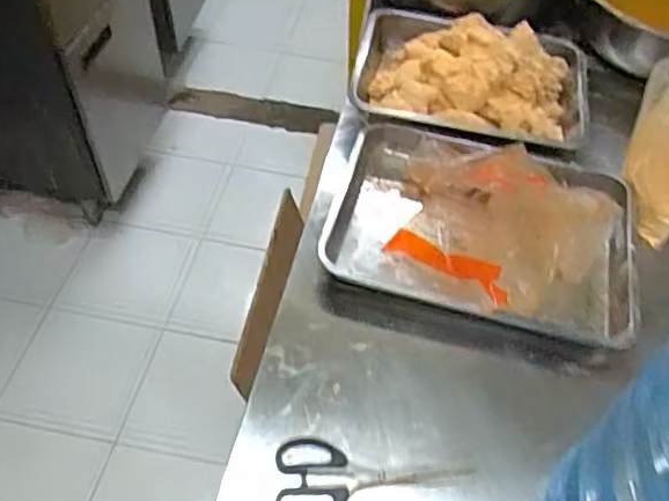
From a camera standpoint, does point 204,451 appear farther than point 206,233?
No

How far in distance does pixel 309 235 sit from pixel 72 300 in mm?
1026

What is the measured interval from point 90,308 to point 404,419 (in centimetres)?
115.9

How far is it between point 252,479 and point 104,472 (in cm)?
90.5

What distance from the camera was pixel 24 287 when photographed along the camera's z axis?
167.2 centimetres

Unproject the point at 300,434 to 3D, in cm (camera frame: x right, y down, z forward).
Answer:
(-3.5, 19.1, 68.8)

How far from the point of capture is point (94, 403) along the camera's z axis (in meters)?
1.527

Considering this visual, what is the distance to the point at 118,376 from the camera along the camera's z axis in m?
1.564

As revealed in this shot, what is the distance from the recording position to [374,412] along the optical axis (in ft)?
2.355

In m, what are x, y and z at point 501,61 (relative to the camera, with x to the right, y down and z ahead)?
(0.239, -0.270, 0.932)

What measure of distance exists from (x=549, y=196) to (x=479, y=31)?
0.354 m

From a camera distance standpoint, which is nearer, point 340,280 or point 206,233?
point 340,280

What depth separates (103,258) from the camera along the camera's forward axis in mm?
1723

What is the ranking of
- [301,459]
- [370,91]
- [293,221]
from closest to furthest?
[301,459] → [370,91] → [293,221]

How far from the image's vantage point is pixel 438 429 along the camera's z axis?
71.1cm

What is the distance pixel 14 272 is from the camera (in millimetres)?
1675

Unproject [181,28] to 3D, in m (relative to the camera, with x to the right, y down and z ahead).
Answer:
(-0.464, -0.674, 2.017)

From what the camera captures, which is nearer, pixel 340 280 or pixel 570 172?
pixel 340 280

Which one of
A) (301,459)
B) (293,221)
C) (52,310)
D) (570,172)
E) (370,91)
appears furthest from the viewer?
(52,310)

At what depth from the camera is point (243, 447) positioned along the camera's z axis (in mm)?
674

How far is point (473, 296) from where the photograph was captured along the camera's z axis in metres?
0.757

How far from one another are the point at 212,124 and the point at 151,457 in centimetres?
99.2

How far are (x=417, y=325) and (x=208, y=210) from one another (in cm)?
111.4
